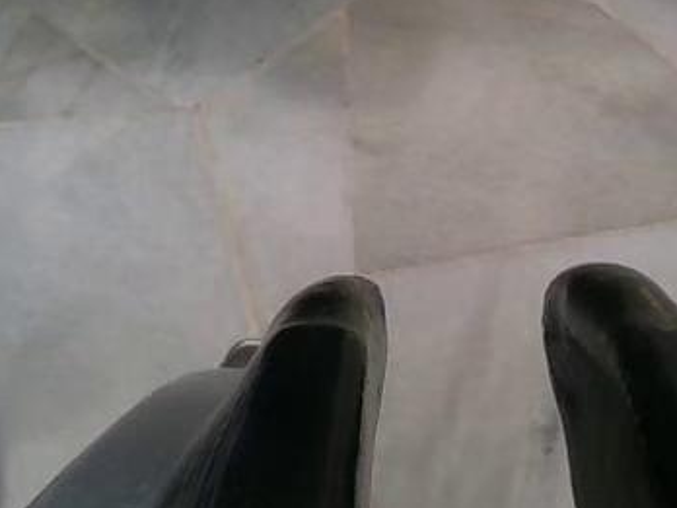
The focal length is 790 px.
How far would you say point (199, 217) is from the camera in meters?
0.641

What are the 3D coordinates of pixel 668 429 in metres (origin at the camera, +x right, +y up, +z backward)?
(0.027, -0.014, -0.063)

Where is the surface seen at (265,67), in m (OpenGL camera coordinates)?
(-0.059, 0.153, -0.646)

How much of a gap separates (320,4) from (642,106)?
0.933ft

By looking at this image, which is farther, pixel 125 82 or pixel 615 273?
pixel 125 82

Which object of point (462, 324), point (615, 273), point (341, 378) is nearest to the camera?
point (341, 378)

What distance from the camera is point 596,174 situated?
640 mm

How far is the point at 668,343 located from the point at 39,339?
0.630 m

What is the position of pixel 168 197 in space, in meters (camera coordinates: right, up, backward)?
(-0.135, 0.046, -0.642)

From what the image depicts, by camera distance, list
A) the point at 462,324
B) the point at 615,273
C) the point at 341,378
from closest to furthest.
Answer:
the point at 341,378 → the point at 615,273 → the point at 462,324

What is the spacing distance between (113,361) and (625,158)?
0.448m

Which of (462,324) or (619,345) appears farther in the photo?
(462,324)

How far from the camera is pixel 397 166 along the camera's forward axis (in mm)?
641

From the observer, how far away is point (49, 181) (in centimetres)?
64.4

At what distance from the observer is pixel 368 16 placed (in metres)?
0.647

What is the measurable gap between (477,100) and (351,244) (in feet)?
0.522

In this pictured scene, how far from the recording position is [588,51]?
0.646m

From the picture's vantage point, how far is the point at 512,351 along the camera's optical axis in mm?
634

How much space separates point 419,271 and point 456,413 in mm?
118

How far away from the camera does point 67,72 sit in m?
0.647

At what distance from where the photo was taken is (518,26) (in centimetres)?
64.7

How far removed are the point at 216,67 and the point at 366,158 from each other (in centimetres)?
14.3
